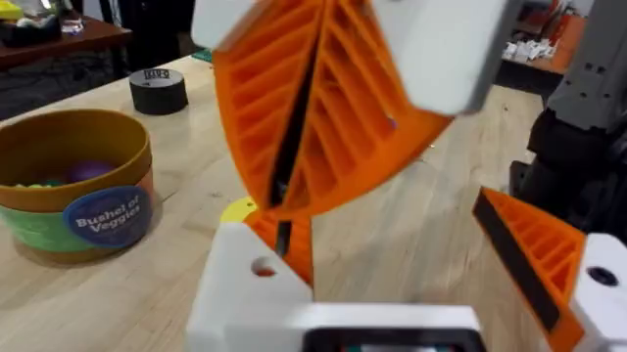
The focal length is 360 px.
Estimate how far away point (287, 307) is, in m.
0.104
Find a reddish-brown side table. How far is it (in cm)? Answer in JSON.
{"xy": [74, 41], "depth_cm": 119.7}
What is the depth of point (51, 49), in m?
1.131
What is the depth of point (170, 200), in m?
0.423
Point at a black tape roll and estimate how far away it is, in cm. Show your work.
Location: (160, 90)
Edges: (131, 95), (185, 87)
Apparent size = sqrt((185 - 131)^2 + (95 - 87)^2) = 55 px
Real size: about 8.6 cm
Distance = focal length * real size / apparent size = 360 * 8.6 / 55 = 56.3 cm
